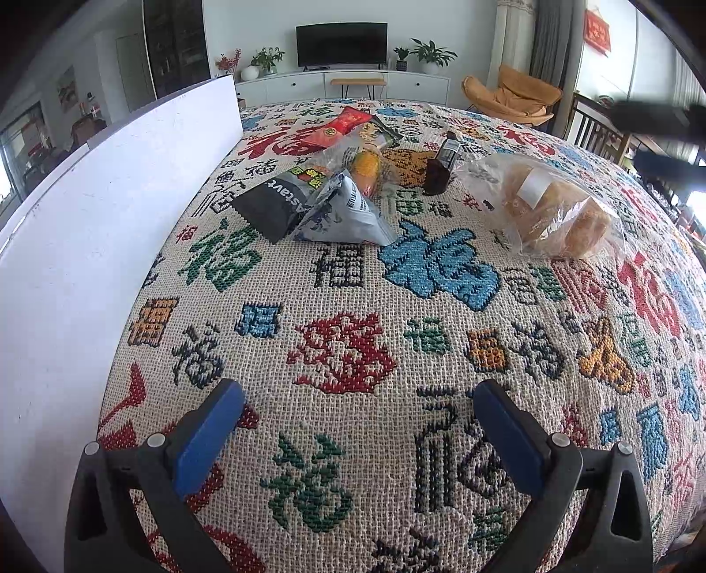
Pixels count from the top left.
foreground pick, the spot at pixel <201, 239> vs the spot at pixel <388, 118>	the spot at pixel <201, 239>
estimated depth of the spot at pixel <228, 267>	0.15 m
nearer to lens (the spot at pixel <340, 296> / the spot at pixel <485, 478>)	the spot at pixel <485, 478>
